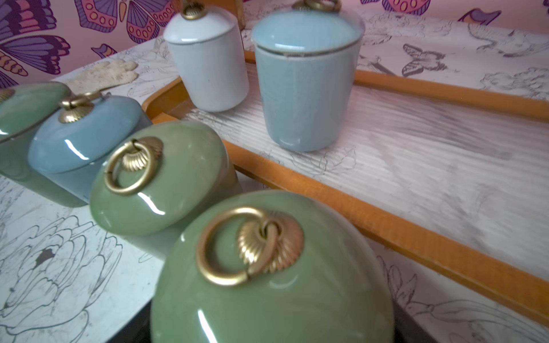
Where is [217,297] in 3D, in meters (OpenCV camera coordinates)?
(-0.015, 0.033, 0.053)

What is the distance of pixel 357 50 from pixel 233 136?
149mm

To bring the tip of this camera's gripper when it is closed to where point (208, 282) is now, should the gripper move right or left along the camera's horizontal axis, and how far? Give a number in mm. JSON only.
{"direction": "left", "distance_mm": 18}

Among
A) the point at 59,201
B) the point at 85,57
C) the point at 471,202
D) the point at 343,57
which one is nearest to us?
the point at 343,57

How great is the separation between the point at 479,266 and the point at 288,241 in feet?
0.429

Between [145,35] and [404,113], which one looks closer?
[404,113]

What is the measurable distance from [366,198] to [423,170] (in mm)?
60

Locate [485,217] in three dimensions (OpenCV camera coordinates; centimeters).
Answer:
(16.1, 3.4, 14.3)

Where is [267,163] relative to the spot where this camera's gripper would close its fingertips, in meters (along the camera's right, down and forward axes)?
(-0.003, -0.055, 0.083)

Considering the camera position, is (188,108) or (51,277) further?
(188,108)

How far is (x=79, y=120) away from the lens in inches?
5.02

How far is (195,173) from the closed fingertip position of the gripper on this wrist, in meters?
0.062

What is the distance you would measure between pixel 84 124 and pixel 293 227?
150mm

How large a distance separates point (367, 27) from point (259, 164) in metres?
0.369

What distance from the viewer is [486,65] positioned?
253mm

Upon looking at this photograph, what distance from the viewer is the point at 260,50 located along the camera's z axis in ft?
0.444

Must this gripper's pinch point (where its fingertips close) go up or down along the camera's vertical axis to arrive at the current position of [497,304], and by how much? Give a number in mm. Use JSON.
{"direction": "down", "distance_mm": 25}

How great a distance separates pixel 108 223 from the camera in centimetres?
9.3

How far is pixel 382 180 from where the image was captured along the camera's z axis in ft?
0.563

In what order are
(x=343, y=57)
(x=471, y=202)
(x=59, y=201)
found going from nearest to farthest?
(x=343, y=57), (x=471, y=202), (x=59, y=201)

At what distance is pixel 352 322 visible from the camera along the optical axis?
0.051 m

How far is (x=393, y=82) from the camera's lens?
0.767ft

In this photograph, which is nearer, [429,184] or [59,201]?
[429,184]

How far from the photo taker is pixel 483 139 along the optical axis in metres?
0.184

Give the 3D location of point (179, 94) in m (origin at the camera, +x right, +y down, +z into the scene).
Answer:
(-0.117, -0.090, 0.249)

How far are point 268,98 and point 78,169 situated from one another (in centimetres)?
13.8

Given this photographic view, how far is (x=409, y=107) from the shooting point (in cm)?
22.3
